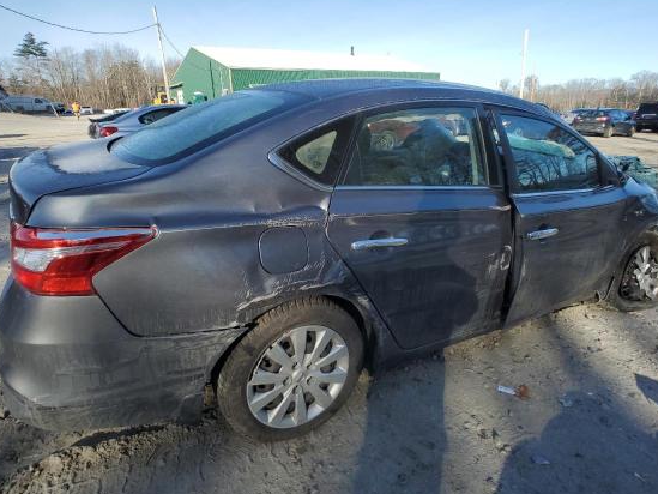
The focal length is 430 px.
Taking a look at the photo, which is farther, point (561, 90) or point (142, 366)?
point (561, 90)

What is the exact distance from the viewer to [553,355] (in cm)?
303

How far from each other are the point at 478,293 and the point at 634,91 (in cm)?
6767

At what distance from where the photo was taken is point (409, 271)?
7.26ft

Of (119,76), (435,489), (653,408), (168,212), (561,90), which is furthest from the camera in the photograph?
(561,90)

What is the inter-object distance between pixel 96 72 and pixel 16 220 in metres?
79.9

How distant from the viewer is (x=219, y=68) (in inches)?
1243

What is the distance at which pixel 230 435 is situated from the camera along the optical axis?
221cm

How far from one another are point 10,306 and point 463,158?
2286 mm

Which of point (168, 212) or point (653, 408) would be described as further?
point (653, 408)

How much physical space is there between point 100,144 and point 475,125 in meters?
2.14

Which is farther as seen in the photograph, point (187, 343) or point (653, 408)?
point (653, 408)

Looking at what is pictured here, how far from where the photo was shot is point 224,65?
30.9 m

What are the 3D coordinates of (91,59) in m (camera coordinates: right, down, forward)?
(-37.75, -29.82, 67.89)

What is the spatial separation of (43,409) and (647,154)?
19132 millimetres

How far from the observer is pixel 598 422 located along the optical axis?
7.97 ft

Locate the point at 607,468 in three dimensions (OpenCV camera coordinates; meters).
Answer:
(1.33, 1.06, 2.13)

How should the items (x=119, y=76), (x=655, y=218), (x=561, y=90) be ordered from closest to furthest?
1. (x=655, y=218)
2. (x=119, y=76)
3. (x=561, y=90)

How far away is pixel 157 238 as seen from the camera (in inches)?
62.6

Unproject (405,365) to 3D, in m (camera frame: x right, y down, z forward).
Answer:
(0.46, 0.71, 2.64)

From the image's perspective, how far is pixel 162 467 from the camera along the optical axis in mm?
2001

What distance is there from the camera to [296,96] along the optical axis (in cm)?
224

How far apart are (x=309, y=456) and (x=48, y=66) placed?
85.0 metres
